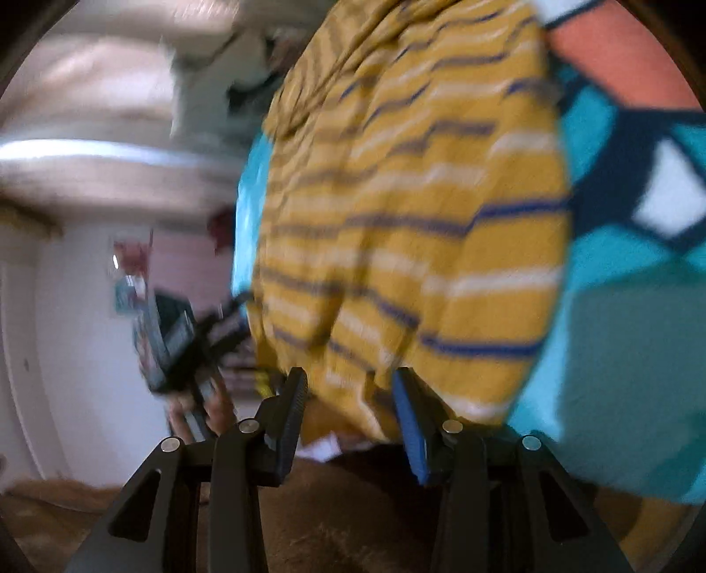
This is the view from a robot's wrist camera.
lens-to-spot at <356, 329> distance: 16 cm
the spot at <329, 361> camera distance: 19 cm
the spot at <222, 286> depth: 174 cm
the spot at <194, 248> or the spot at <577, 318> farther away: The spot at <194, 248>
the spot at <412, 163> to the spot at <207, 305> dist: 188 cm
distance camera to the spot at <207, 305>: 170 cm
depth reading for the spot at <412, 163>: 13 cm
